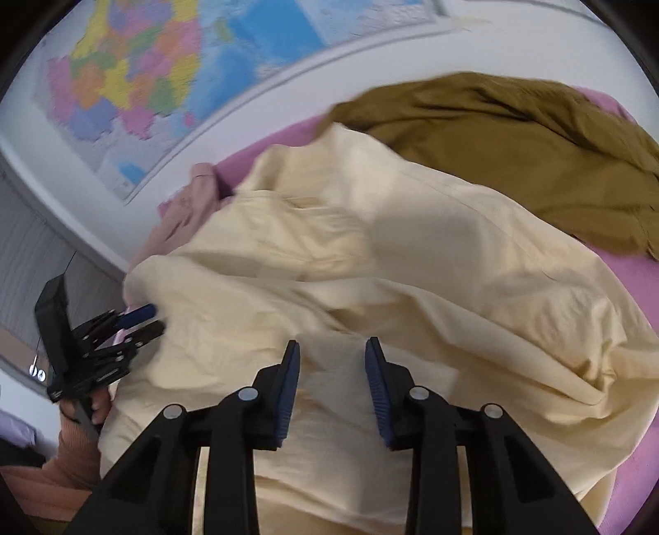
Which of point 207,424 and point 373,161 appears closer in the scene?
point 207,424

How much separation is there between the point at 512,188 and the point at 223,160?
477 mm

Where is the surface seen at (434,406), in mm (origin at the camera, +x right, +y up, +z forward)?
(35, -42, 72)

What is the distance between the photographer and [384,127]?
23.0 centimetres

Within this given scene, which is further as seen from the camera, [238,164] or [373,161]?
[238,164]

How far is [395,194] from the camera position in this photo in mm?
192

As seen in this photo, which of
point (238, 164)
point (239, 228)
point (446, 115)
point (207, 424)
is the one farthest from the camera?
point (238, 164)

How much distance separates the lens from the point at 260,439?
0.062 m

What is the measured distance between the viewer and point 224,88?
0.290m

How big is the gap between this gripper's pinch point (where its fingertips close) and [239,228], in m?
0.199

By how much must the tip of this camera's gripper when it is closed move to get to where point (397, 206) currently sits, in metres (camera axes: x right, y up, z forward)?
(0.053, 0.095, 0.062)

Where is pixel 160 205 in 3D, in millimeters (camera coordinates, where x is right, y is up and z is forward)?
(-502, 220, 598)

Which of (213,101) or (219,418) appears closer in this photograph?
(219,418)

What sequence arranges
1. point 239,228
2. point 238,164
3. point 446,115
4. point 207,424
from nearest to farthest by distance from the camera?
point 207,424, point 446,115, point 239,228, point 238,164

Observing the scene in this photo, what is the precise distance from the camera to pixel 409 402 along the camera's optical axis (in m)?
0.075

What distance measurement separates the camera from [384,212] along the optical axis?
0.200m

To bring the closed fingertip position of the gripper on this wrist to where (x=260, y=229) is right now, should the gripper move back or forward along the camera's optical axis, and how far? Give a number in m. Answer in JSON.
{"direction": "forward", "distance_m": 0.127}

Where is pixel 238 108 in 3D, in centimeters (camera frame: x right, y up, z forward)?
(-15.1, 28.4, 32.6)

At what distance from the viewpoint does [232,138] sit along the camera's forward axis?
38.2cm

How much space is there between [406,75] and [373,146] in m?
0.155

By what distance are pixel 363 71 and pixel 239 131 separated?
23.9cm

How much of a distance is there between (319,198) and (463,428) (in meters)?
0.245

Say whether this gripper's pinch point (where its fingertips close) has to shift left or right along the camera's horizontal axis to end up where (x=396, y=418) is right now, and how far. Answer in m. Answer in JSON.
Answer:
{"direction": "right", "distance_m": 0.021}

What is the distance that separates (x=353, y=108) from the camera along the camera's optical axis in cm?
26.8

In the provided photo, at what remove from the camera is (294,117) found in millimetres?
333

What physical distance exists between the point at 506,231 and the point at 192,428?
0.195 metres

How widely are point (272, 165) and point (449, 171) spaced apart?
0.207 m
